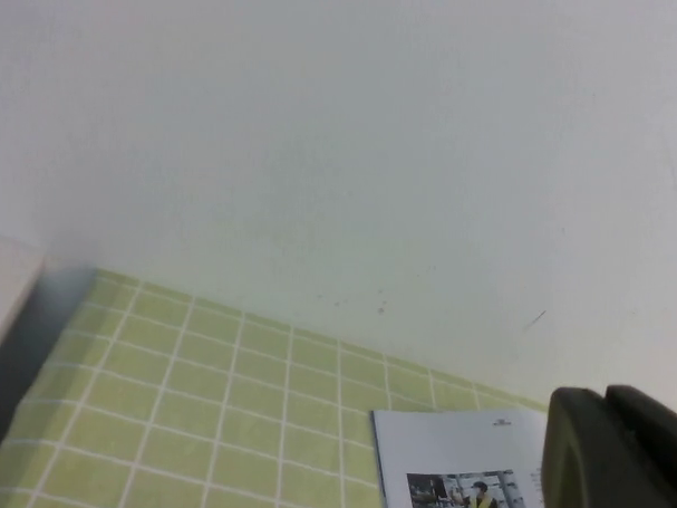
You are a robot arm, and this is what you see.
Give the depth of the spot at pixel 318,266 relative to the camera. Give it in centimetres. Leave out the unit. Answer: 63.9
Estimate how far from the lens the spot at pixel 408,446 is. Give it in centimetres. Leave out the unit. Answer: 57.0
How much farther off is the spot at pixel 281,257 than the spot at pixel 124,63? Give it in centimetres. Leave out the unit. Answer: 9.7
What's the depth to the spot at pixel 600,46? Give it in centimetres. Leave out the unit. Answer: 53.6
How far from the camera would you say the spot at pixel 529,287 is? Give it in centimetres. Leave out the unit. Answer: 65.4
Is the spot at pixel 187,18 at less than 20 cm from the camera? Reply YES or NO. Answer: NO.
